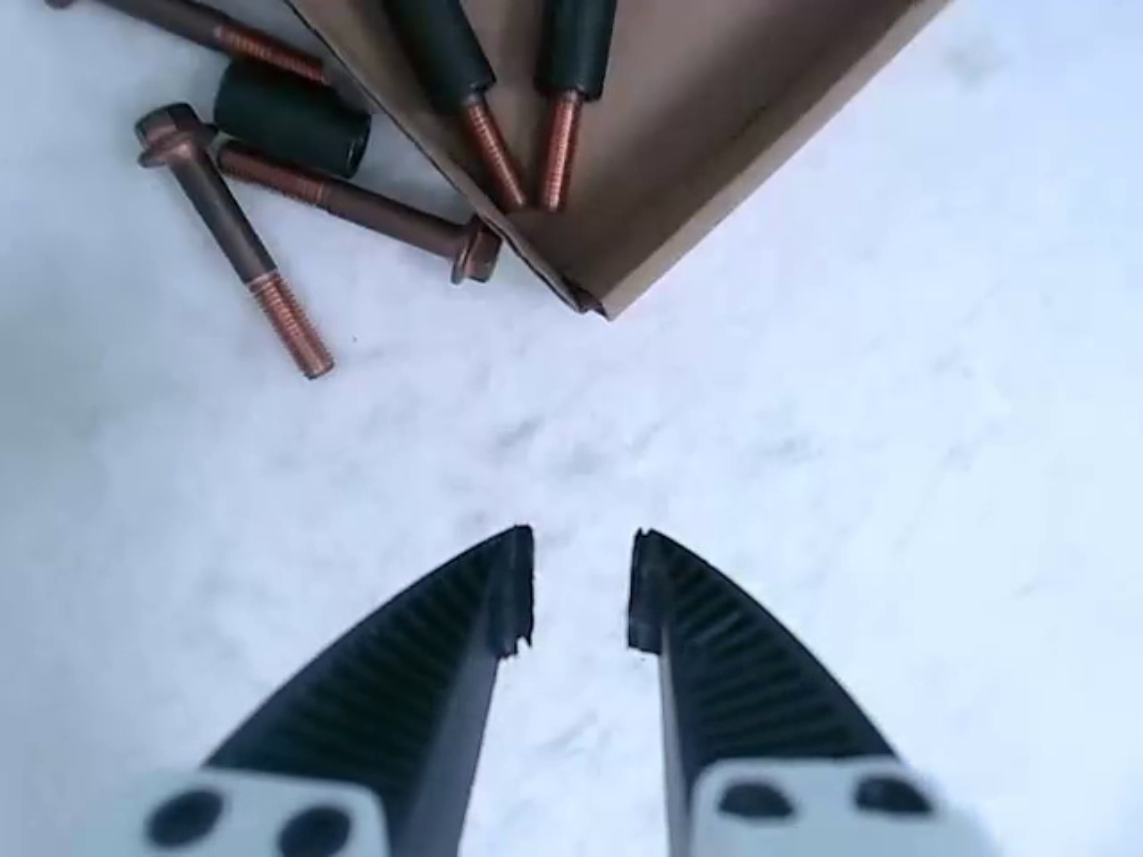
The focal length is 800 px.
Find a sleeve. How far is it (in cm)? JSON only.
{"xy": [290, 115], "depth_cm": 20.2}
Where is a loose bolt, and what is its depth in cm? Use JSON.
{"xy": [241, 240], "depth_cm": 21.1}
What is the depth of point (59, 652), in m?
0.231
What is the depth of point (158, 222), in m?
0.214
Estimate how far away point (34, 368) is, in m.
0.216
